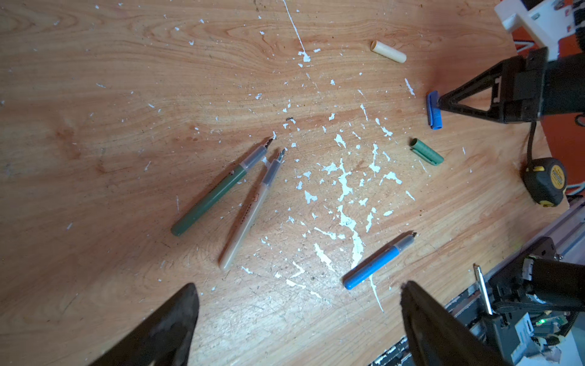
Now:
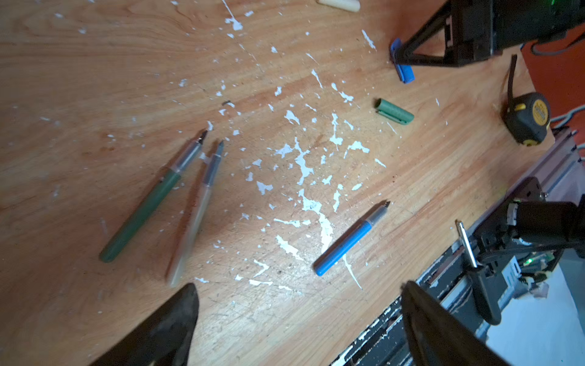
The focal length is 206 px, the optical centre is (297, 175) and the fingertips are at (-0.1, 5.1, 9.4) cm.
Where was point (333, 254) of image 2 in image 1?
[361, 272]
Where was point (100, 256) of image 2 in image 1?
[172, 229]
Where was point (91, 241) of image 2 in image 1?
[165, 214]
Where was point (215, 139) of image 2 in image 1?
[276, 147]
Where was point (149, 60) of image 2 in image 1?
[236, 74]
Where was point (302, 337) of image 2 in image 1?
[325, 347]
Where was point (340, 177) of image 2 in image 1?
[374, 201]
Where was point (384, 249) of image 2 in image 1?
[407, 278]
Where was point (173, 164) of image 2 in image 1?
[242, 161]
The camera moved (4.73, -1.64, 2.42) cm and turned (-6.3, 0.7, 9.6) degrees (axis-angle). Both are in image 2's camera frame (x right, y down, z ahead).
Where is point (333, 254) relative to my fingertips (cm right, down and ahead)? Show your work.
Same point in image 1: (361, 272)
Lens distortion: small
Without the rotation = (361, 272) rotated by (6.3, -0.7, -9.6) degrees = (368, 234)
Parallax in x = 368 − 333 = 35 px
Pixels from centre = 368 − 297 = 71 px
Depth = (focal length × move right − pixels from centre × move ahead) / parallax = (206 × 4.73 − 71 × 2.42) / 35 = (974.38 − 171.82) / 35 = 802.56 / 35 = 22.9 cm
Right of the camera ≈ 4.0 cm
Down from the camera ≈ 8.2 cm
From the fingertips = (right, down, depth) − fingertips = (4.0, 8.2, 22.9) − (-0.1, 5.1, 9.4) = (4.1, 3.1, 13.5) cm
Between the fingers? no
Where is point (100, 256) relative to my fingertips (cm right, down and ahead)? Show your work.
Same point in image 1: (172, 229)
Lens distortion: small
Without the rotation = (172, 229) rotated by (6.3, -0.7, -9.6) degrees = (181, 225)
Parallax in x = 181 − 100 = 81 px
Pixels from centre = 181 − 297 = -116 px
Depth = (focal length × move right − pixels from centre × move ahead) / parallax = (206 × 4.73 − (-116) × 2.42) / 81 = (974.38 − (-280.72)) / 81 = 1255.1 / 81 = 15.5 cm
Right of the camera ≈ -14.9 cm
Down from the camera ≈ 5.8 cm
From the fingertips = (right, down, depth) − fingertips = (-14.9, 5.8, 15.5) − (-0.1, 5.1, 9.4) = (-14.8, 0.7, 6.1) cm
Between the fingers? no
